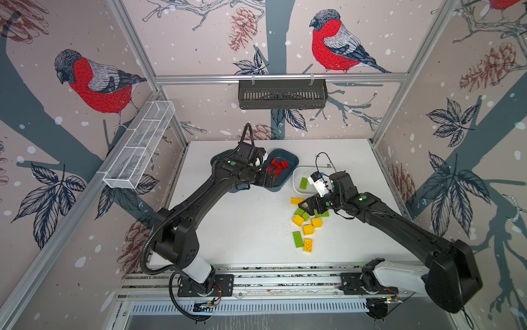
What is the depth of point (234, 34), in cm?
85.0
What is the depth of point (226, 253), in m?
0.830
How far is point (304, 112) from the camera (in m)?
1.147
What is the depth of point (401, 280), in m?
0.544
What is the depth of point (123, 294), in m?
0.735
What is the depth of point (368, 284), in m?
0.659
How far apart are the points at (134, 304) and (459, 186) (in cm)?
122.7
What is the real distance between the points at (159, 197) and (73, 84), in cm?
60.3
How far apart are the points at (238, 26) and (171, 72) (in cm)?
38.5
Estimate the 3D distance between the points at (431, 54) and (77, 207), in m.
1.402
